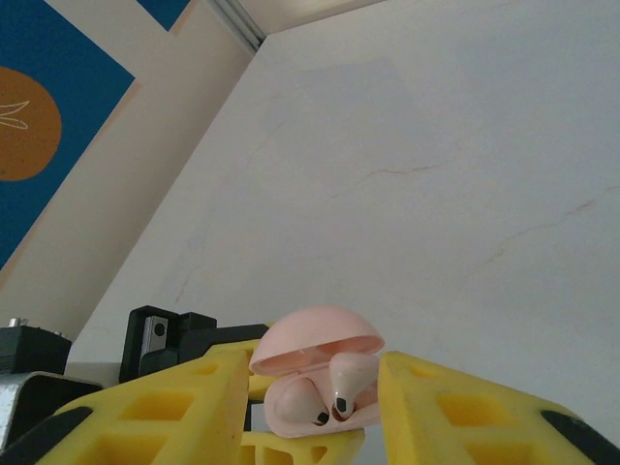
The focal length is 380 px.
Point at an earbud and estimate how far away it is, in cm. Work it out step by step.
Location: (300, 404)
Edge pixels: (280, 417), (320, 397)
Size in the image = √((320 - 280)² + (417 - 397)²) = 45 px
Actual size ≈ 1.5 cm
Depth = focal length · actual size / size in the image = 380 · 1.5 / 45 = 12.7 cm
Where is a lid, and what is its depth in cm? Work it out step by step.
Location: (311, 334)
Edge pixels: (254, 351), (370, 323)
Size in the image = √((370 - 254)² + (351 - 323)²) = 119 px
Actual size ≈ 4.0 cm
Depth = focal length · actual size / size in the image = 380 · 4.0 / 119 = 12.8 cm
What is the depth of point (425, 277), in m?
0.306
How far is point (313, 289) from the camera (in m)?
0.367
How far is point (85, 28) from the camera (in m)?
0.593
